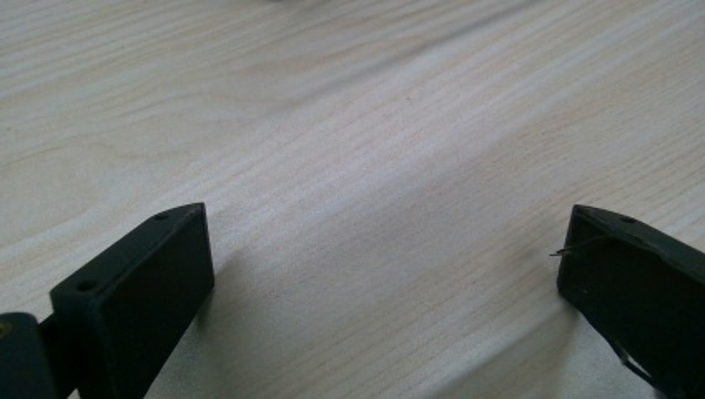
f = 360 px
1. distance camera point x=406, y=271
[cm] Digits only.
10.1
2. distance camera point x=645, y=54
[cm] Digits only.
13.4
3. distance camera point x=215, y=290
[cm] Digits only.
9.9
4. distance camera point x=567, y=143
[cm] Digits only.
11.8
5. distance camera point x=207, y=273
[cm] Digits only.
8.7
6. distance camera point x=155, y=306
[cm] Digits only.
6.6
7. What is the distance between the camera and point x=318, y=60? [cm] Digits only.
13.5
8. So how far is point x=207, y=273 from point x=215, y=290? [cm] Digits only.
1.4
